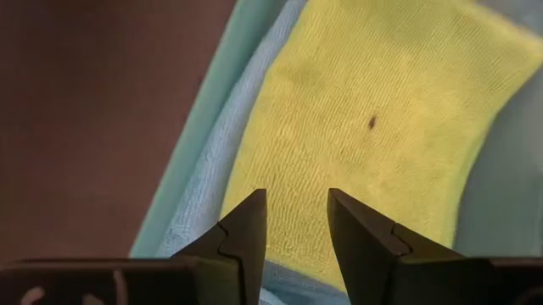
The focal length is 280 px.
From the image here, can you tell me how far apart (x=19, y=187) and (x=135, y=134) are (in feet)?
0.25

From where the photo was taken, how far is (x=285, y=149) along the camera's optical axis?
157 mm

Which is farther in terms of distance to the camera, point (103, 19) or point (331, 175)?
point (103, 19)

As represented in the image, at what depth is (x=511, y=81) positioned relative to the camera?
0.613ft

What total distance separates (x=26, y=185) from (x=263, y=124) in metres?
0.15

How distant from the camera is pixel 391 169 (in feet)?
0.58

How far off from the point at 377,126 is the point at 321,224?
7.3cm

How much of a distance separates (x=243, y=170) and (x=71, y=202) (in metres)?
0.12

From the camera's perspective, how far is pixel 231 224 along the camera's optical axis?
0.07 metres

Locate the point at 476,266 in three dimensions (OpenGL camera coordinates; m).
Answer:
(0.029, -0.016, -0.038)

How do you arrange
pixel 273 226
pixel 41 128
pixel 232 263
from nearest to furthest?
pixel 232 263 → pixel 273 226 → pixel 41 128

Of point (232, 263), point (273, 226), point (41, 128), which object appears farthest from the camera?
point (41, 128)

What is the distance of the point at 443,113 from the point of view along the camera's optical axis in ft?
0.61

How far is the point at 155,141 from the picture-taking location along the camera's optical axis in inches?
7.32

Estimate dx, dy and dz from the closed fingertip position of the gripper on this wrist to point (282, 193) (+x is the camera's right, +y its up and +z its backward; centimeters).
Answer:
(-0.5, -0.3, -4.4)

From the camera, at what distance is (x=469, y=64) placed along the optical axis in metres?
0.18

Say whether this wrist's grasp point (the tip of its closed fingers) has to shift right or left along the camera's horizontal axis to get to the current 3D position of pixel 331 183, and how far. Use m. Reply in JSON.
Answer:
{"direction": "right", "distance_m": 0.024}

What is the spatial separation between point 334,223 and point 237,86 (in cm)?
9.9

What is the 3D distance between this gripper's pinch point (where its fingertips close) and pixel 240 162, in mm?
53

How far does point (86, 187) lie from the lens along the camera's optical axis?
0.574 feet

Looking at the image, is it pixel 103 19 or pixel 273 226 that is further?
pixel 103 19

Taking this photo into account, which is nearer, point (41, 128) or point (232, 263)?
point (232, 263)

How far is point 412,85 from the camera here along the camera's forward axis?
0.18 m

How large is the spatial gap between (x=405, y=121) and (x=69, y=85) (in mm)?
226

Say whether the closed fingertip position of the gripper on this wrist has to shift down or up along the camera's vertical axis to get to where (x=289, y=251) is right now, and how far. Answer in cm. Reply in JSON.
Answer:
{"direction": "down", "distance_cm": 3.4}

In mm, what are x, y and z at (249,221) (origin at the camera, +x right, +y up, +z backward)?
(-7, -18, -76)

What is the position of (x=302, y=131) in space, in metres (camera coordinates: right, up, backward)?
(0.017, 0.014, -0.163)
